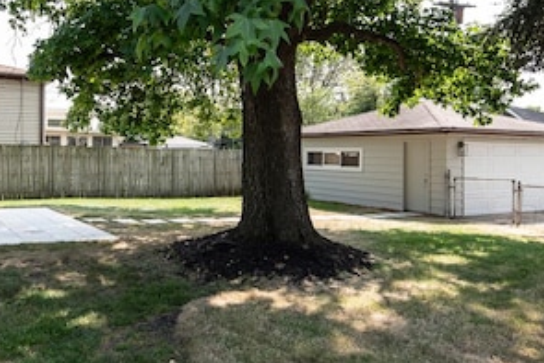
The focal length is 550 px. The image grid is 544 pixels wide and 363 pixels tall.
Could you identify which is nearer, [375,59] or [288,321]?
[288,321]

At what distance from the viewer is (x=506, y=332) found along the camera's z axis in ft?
17.5

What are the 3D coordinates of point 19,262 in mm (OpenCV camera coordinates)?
(-3390, 1096, 6937)

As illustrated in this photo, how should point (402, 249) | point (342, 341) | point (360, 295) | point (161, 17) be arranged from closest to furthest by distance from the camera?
point (161, 17), point (342, 341), point (360, 295), point (402, 249)

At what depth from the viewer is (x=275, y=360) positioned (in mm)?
4270

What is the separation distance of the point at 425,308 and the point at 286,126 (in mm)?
2819

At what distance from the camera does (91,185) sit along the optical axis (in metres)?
17.5

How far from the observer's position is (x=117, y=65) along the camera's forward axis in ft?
25.2

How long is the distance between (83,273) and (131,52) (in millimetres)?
2884

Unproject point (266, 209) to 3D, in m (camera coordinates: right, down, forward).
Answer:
(-0.12, 0.36, 7.49)

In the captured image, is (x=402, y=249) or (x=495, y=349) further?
(x=402, y=249)

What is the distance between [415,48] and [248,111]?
2.99 meters

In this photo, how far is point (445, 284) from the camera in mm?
6949

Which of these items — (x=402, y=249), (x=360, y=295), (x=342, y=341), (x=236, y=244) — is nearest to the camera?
(x=342, y=341)

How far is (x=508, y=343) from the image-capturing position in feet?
16.6

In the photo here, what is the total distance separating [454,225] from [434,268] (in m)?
5.58

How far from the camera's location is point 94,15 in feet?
24.1

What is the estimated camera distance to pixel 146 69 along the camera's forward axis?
7681 mm

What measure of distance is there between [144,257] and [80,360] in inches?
144

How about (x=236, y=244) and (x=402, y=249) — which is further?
(x=402, y=249)

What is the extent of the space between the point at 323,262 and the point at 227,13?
431 cm

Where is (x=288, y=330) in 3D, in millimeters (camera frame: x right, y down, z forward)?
(104, 1273, 4910)

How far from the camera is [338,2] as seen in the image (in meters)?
9.07
